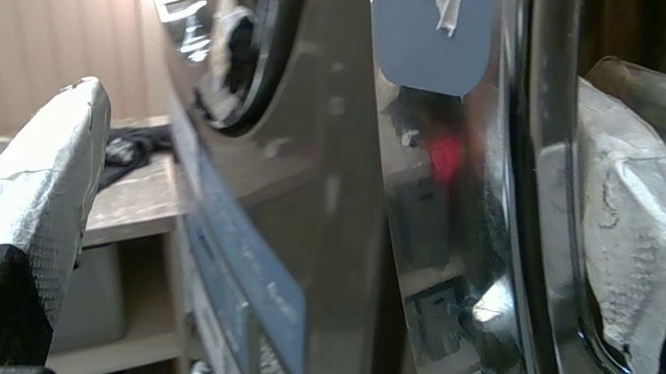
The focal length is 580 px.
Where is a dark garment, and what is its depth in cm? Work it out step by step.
Location: (131, 144)
Opposite edges: (117, 129), (139, 167)
Size in pixels = √((139 − 117)² + (167 − 129)²) = 44 px
Real size ≈ 9.8 cm
Depth = focal length × real size ÷ size in pixels = 580 × 9.8 ÷ 44 = 129.2 cm
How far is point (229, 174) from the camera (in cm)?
54.6
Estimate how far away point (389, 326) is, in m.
0.37
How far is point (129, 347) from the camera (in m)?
1.36
